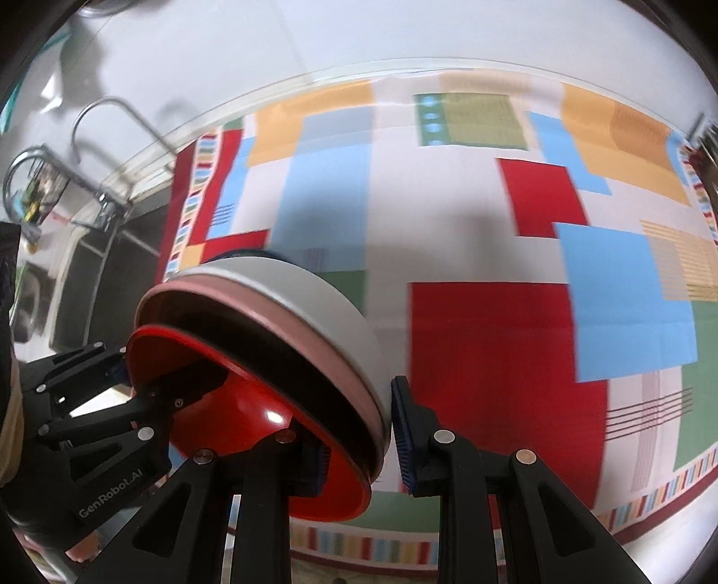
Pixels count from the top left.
[request] Of the two, the point at x=342, y=290 and the point at x=263, y=208, which is closest to the camera?
[reply] the point at x=342, y=290
[request] If I'm looking through this camera, how far away is the point at x=284, y=140?
[reply] 32.3cm
[request] Which one is closer to the lens, the point at x=515, y=284 or the point at x=431, y=440, in this image?
[reply] the point at x=431, y=440
[request] What depth does the camera see the point at x=491, y=334 at?
[reply] 20.5cm
[request] How far away from the viewer does the point at x=336, y=299 sit?
[reply] 9.9cm
[request] How far is the point at x=491, y=334 located from the point at x=342, y=290?
[reply] 13.2cm
